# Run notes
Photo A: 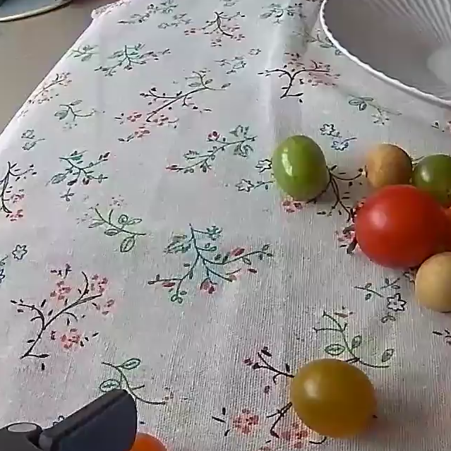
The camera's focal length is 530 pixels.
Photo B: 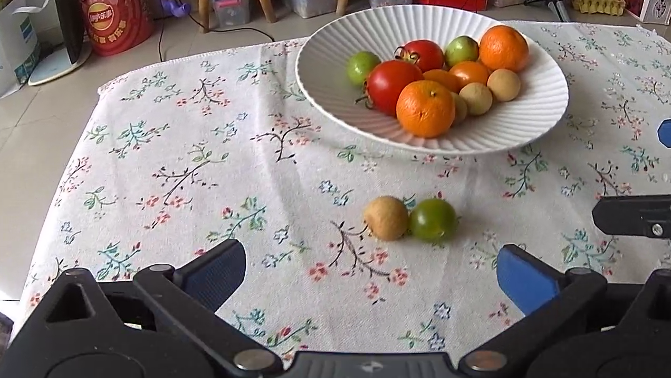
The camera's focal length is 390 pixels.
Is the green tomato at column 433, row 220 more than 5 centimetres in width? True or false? False
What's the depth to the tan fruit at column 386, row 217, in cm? 21.2
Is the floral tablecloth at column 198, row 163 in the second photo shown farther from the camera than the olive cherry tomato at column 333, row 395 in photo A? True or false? True
